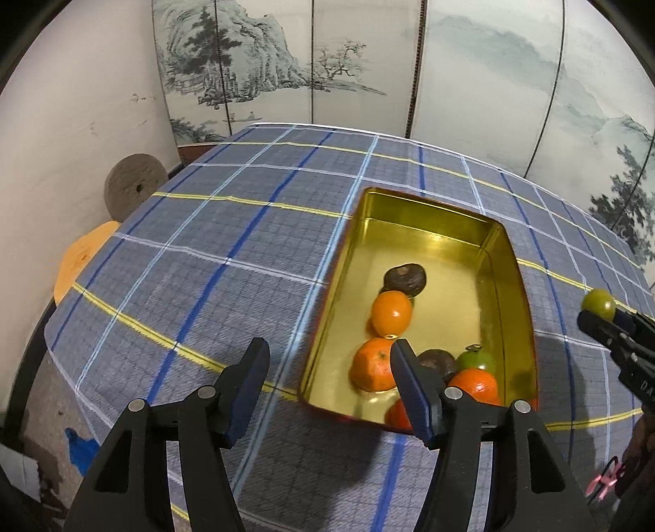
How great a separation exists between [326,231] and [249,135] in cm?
40.7

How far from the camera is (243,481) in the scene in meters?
0.13

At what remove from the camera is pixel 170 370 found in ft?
0.59

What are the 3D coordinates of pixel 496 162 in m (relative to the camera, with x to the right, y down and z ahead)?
(0.630, -0.428, 0.713)

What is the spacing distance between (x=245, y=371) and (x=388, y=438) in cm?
13.3

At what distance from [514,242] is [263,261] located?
0.35m

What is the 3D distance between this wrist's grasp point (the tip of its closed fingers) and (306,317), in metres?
0.09

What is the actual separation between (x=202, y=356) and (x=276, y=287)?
0.10 meters

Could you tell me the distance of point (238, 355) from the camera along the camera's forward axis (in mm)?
196

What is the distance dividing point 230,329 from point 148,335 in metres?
0.09

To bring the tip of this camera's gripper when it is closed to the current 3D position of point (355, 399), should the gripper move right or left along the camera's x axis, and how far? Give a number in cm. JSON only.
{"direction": "right", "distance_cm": 2.1}

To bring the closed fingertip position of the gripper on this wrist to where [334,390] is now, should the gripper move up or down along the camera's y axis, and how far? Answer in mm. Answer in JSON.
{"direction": "down", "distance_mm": 52}

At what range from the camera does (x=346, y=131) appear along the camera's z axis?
1.715 ft

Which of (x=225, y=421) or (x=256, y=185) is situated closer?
(x=225, y=421)

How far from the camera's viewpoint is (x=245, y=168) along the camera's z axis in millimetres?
399

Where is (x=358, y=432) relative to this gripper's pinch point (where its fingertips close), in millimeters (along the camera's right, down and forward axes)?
(23, 80, 29)

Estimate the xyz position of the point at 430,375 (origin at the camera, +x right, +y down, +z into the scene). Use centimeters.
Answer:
(3.9, 3.8, 8.5)

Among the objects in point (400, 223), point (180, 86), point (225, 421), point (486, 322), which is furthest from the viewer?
point (180, 86)

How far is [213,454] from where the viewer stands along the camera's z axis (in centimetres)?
4.8

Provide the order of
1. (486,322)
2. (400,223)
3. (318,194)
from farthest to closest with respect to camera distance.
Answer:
1. (318,194)
2. (400,223)
3. (486,322)

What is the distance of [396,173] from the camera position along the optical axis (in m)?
0.39

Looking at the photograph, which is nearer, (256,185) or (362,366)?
(362,366)

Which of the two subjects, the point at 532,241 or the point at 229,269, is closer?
the point at 229,269

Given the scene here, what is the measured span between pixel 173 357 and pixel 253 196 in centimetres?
24.5

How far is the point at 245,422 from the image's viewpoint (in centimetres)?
7.4

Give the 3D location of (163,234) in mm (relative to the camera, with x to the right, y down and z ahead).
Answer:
(-226, -59, 290)

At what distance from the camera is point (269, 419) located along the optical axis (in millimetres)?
164
